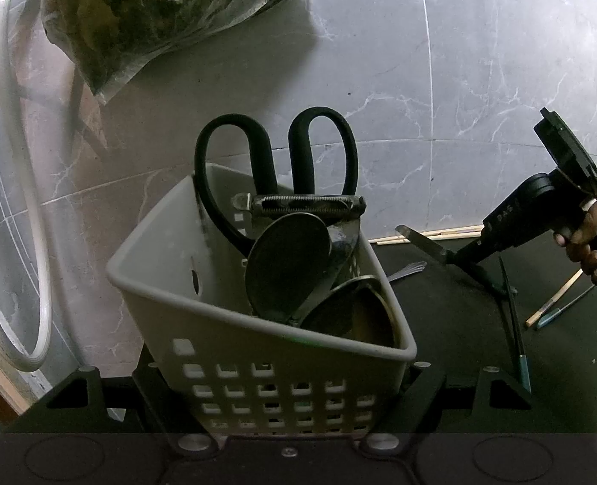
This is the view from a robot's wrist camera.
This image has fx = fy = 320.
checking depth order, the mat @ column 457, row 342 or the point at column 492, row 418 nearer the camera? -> The point at column 492, row 418
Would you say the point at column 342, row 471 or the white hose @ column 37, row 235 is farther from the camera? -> The white hose @ column 37, row 235
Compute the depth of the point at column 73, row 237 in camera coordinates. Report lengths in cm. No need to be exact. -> 36 cm
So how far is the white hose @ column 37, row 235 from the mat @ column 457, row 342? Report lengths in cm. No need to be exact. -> 49 cm
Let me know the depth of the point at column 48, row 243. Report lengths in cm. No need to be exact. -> 35 cm
